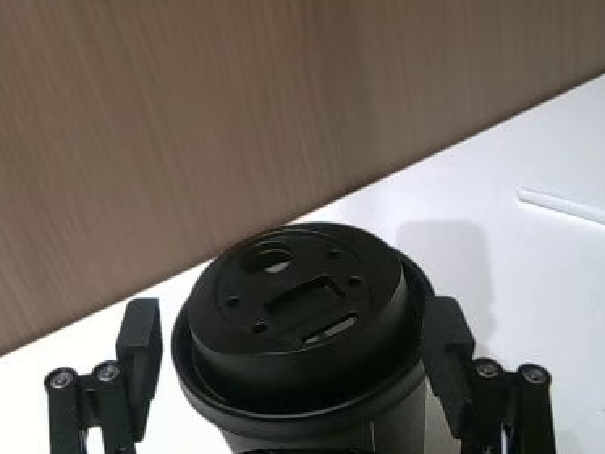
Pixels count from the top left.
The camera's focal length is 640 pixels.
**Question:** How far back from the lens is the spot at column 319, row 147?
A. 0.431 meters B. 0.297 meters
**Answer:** A

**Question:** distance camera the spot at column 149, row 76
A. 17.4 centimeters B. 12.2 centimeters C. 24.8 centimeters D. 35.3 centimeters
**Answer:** D

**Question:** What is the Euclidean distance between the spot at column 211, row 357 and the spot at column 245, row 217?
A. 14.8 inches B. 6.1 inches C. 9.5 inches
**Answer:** C

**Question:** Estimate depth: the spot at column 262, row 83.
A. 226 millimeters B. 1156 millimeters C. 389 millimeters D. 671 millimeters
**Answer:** C

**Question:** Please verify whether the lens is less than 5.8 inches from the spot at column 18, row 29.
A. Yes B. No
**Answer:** B

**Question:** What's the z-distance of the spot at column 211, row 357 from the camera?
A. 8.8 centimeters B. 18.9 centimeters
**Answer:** B

